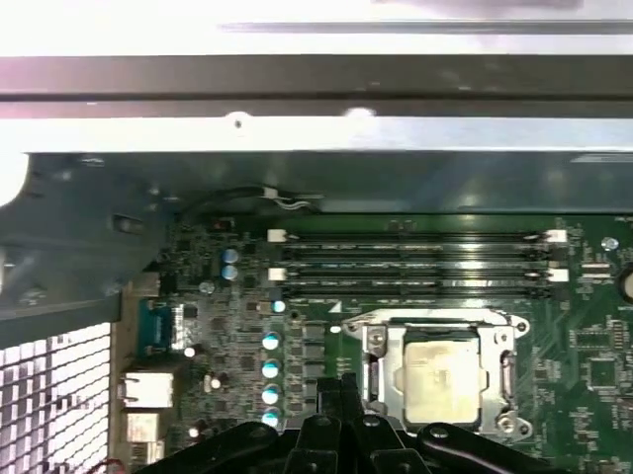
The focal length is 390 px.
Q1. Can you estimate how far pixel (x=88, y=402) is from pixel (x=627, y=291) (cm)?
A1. About 27.6 cm apart.

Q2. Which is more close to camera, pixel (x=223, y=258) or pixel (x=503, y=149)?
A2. It's pixel (x=503, y=149).

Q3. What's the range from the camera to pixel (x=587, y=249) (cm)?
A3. Depth: 22.0 cm.

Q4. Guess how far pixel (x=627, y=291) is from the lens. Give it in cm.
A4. Its depth is about 21.3 cm.

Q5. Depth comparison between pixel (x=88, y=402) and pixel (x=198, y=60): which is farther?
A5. Pixel (x=88, y=402).

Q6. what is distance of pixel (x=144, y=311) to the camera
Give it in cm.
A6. Looks like 21.1 cm.

